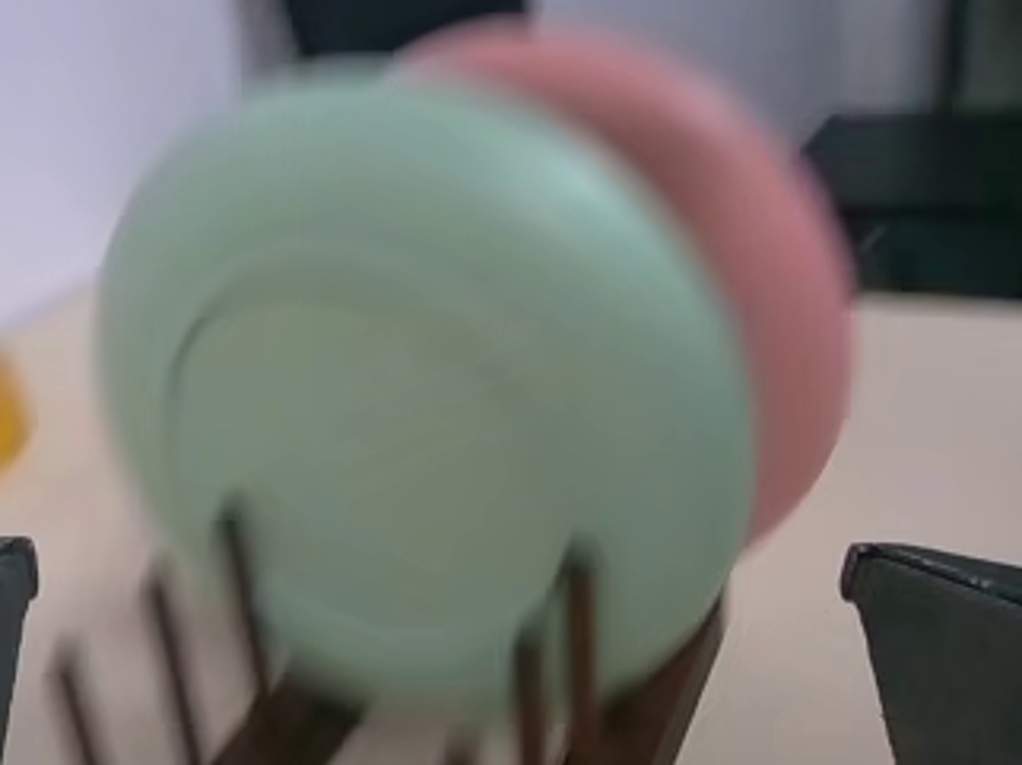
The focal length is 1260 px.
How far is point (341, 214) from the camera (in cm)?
24.4
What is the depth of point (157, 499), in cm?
31.4
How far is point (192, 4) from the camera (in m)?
0.811
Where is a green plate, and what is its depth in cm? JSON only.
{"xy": [401, 325], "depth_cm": 25.1}
